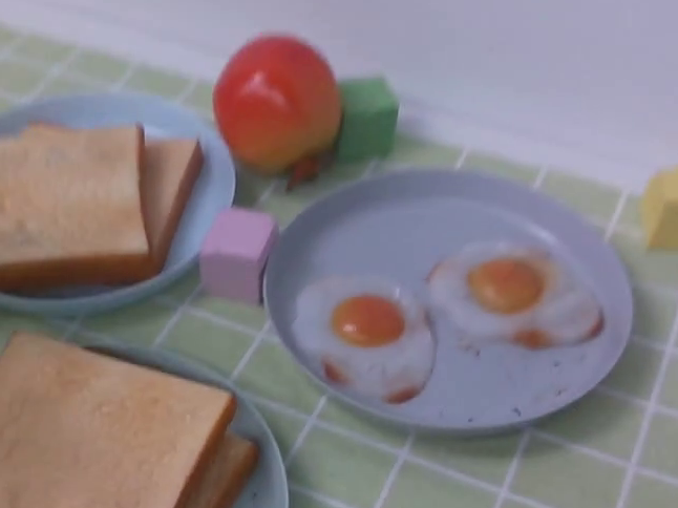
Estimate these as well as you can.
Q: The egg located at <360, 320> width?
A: 7.5 centimeters
